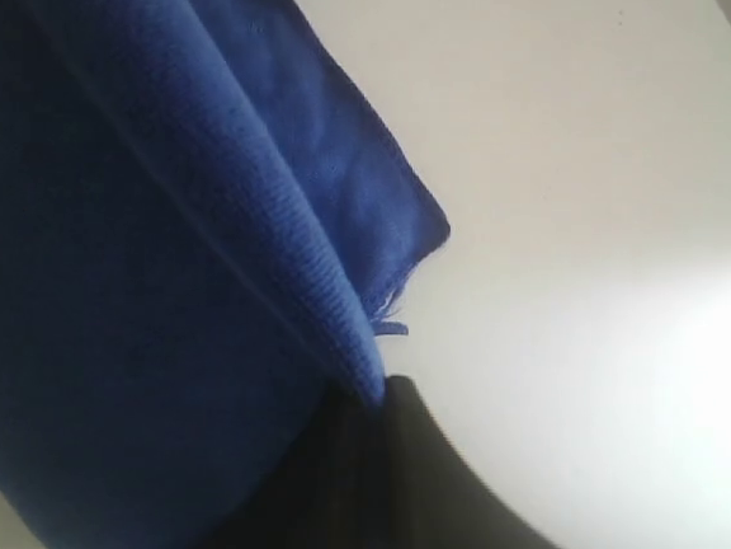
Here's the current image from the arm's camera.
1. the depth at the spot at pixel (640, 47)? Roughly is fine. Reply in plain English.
The camera is separated from the spot at pixel (640, 47) by 15 inches.
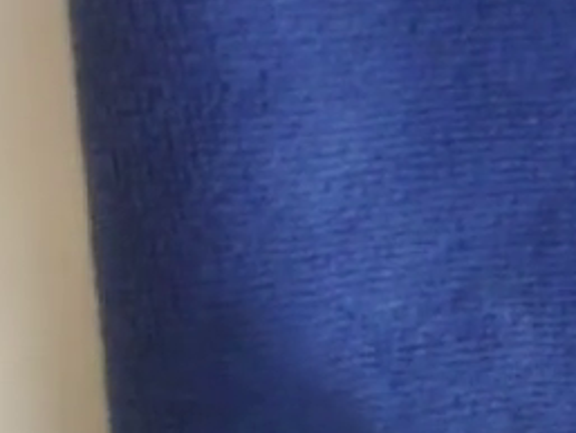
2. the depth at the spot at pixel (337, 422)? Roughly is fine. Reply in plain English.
The camera is separated from the spot at pixel (337, 422) by 5 inches.
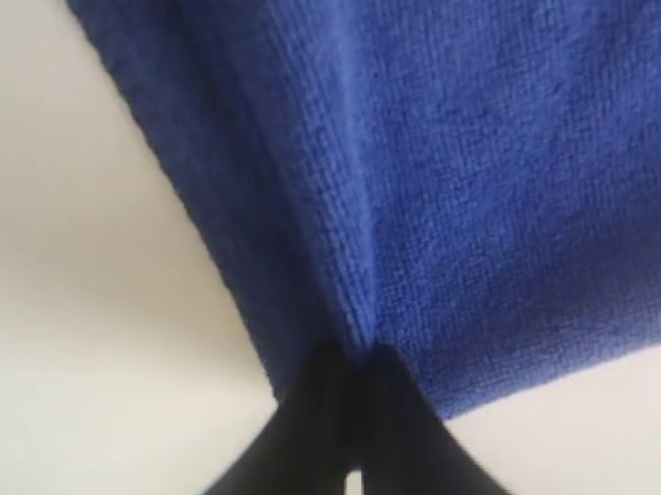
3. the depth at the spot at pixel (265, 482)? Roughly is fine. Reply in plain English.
The camera is separated from the spot at pixel (265, 482) by 3 inches.
